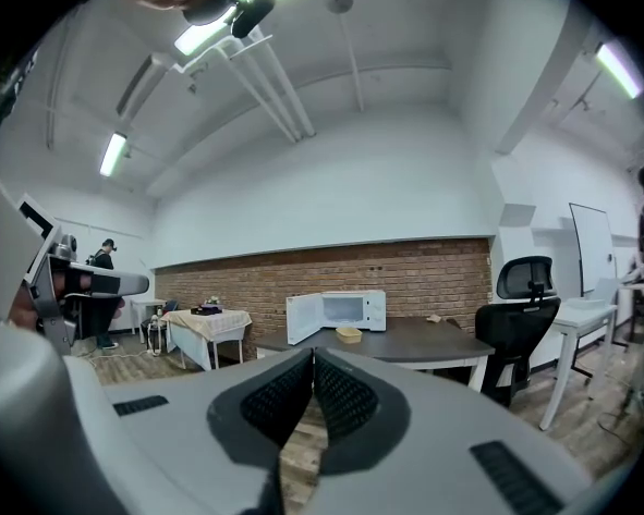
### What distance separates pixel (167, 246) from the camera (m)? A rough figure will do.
2.31 metres

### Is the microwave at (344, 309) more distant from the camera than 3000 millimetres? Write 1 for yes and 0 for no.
0

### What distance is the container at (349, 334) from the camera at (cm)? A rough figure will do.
83 centimetres

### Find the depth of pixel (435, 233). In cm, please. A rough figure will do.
120 centimetres

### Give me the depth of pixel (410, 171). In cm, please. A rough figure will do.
132 centimetres

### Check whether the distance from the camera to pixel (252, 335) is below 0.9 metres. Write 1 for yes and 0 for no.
0

